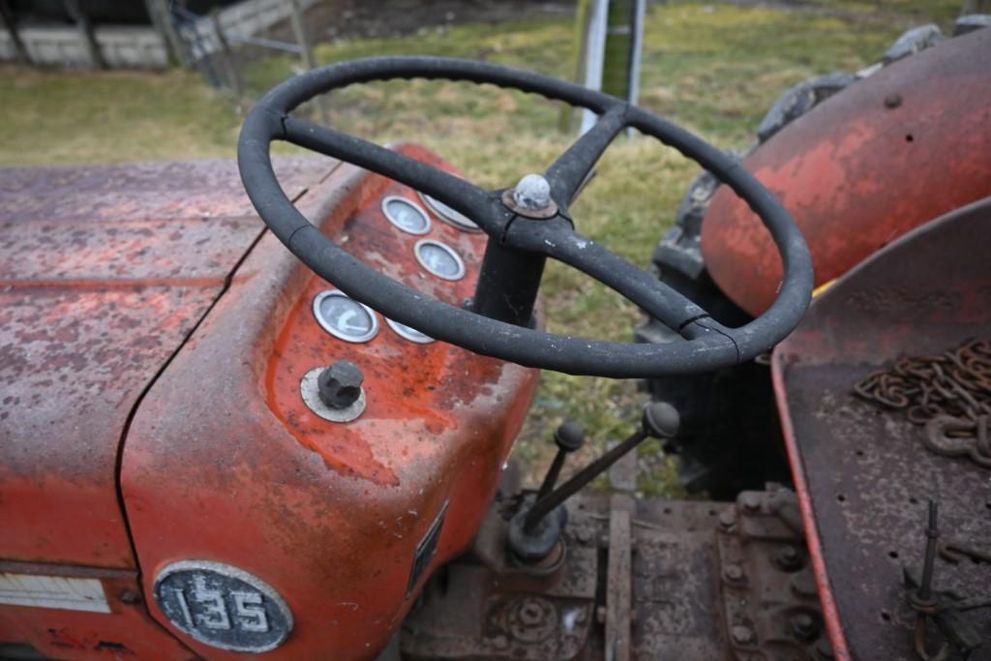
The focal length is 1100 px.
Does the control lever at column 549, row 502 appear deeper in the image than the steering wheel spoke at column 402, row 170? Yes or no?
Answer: yes
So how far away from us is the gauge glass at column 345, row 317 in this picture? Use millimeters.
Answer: approx. 858 mm
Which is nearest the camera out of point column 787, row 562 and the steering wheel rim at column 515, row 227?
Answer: the steering wheel rim at column 515, row 227
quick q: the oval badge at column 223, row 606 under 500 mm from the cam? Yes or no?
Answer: no
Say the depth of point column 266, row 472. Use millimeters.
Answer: approx. 727 mm
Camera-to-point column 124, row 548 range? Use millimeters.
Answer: approx. 763 mm
